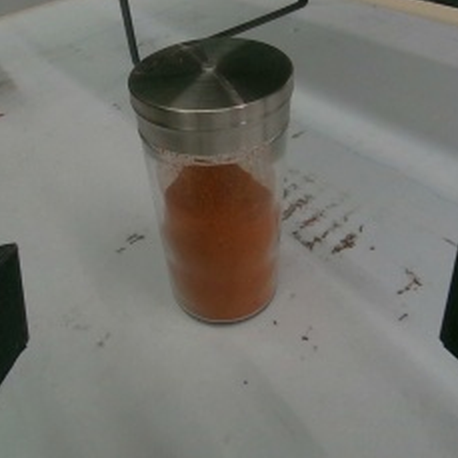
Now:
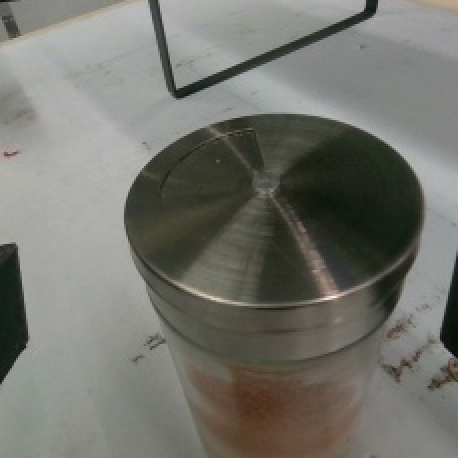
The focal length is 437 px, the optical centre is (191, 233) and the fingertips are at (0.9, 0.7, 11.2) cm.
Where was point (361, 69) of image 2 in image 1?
[294, 47]
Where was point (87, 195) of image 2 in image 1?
[69, 143]
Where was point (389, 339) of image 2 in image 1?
[305, 225]
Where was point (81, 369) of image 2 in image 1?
[76, 259]
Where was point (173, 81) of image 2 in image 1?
[137, 54]
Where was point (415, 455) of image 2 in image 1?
[320, 290]
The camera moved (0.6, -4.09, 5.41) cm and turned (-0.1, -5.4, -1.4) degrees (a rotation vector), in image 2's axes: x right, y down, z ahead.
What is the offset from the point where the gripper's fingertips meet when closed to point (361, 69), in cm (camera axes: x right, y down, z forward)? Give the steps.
Match in image 1: (294, 47)
Lens distortion: small
Without the rotation = (294, 47) rotated by (0.1, 5.4, 1.4) degrees = (343, 44)
Shift in y = 44 − 69 = -25 px
Pixels from centre = 44 − 233 = -189 px
Depth = (focal length × move down − pixels from centre × move ahead) / shift = (437 × (-4.09) − (-189) × 5.41) / (-25) = (-1787.33 − (-1022.49)) / (-25) = -764.84 / (-25) = 30.6 cm
Right of the camera ≈ 12.0 cm
Down from the camera ≈ -11.6 cm
From the fingertips = (right, down, depth) − fingertips = (12.0, -11.6, 30.6) − (0.9, 0.7, 11.2) = (11.1, -12.3, 19.4) cm
Between the fingers? no
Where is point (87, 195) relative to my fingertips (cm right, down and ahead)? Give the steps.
Match in image 1: (69, 143)
Lens distortion: small
Without the rotation = (69, 143) rotated by (0.1, 5.4, 1.4) degrees = (115, 142)
Shift in y = 142 − 195 = -53 px
Pixels from centre = 142 − 233 = -91 px
Depth = (focal length × move down − pixels from centre × move ahead) / shift = (437 × (-4.09) − (-91) × 5.41) / (-53) = (-1787.33 − (-492.31)) / (-53) = -1295.02 / (-53) = 24.4 cm
Right of the camera = (x − centre x) × depth / focal length = (87 − 191) × 24.4 / 437 = -5.8 cm
Down from the camera = (y − centre y) × depth / focal length = (195 − 233) × 24.4 / 437 = -2.1 cm
From the fingertips = (right, down, depth) − fingertips = (-5.8, -2.1, 24.4) − (0.9, 0.7, 11.2) = (-6.7, -2.8, 13.2) cm
Between the fingers? no
